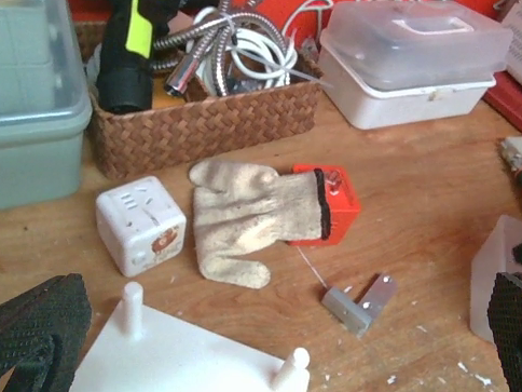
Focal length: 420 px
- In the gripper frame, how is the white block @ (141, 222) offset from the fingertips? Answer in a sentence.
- The gripper should go 4.6 inches left, 5.1 inches down and 8.1 inches forward.
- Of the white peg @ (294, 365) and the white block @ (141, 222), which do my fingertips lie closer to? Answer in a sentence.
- It's the white peg that's closer.
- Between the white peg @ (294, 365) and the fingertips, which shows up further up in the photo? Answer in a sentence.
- The fingertips are further up in the photo.
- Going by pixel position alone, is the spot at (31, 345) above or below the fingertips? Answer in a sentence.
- In the image, the spot at (31, 345) is below the fingertips.
